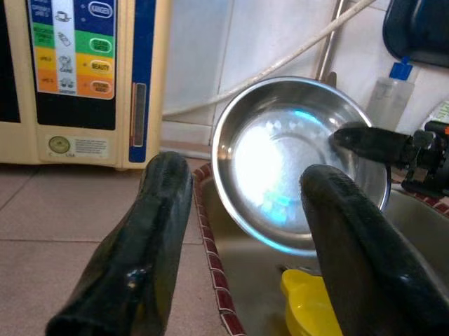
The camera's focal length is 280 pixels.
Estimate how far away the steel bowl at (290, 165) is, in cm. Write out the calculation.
Actual size ≈ 15.9 cm
Edges: (228, 211), (363, 113)
Apparent size = √((363 - 228)² + (211 - 113)²) = 167 px
Distance = focal length · actual size / apparent size = 280 · 15.9 / 167 = 26.7 cm
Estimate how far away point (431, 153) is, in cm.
21.1
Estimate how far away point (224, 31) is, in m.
0.439
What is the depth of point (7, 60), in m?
0.244
